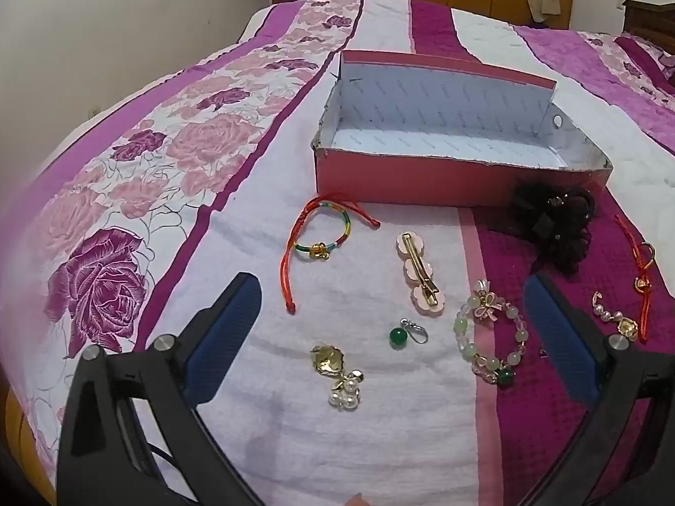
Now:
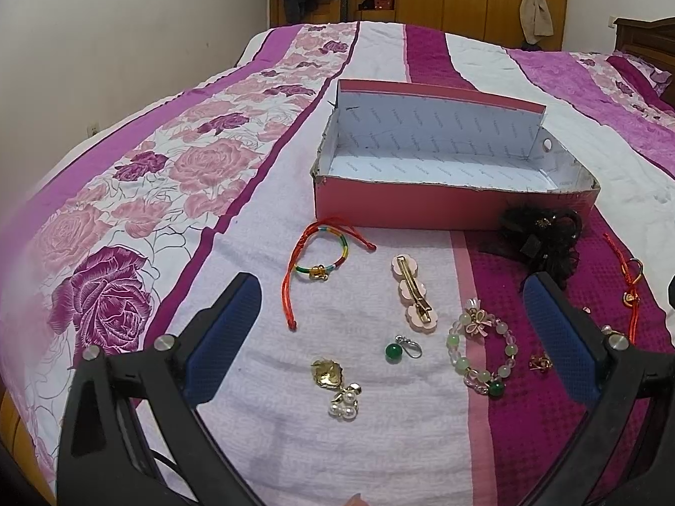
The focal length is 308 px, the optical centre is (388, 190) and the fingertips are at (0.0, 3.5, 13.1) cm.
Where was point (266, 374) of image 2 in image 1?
[264, 360]
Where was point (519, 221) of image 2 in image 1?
[530, 199]
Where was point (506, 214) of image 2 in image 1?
[517, 190]
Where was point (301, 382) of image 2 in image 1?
[300, 368]
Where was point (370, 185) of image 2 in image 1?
[374, 158]
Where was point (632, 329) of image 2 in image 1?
[643, 317]
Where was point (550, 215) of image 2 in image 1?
[562, 193]
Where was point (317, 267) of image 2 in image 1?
[317, 245]
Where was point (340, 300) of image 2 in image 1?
[342, 280]
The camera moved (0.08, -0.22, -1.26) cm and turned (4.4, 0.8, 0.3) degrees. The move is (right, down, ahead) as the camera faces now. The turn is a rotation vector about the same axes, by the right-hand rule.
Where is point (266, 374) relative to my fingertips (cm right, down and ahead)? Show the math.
Same point in image 1: (264, 360)
Lens distortion: too large to triangulate
Depth by eye ≈ 14.1 cm
Right of the camera ≈ -6.9 cm
Down from the camera ≈ 10.5 cm
Offset = (right, down, depth) - fingertips = (-6.9, 10.5, 14.1) - (0.0, 3.5, 13.1) = (-6.9, 7.0, 1.0) cm
Between the fingers? no
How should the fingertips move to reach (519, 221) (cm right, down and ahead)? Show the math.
Same point in image 1: (530, 199)
Lens distortion: small
With the camera's turn undone = (530, 199) rotated by (-4.4, -0.8, -0.3) degrees = (526, 222)
Disparity in x = 526 - 519 = 7 px, too small to triangulate
Depth by eye ≈ 22.7 cm
Right of the camera ≈ 10.3 cm
Down from the camera ≈ 2.5 cm
Offset = (right, down, depth) - fingertips = (10.3, 2.5, 22.7) - (0.0, 3.5, 13.1) = (10.3, -1.0, 9.6) cm
Between the fingers? no
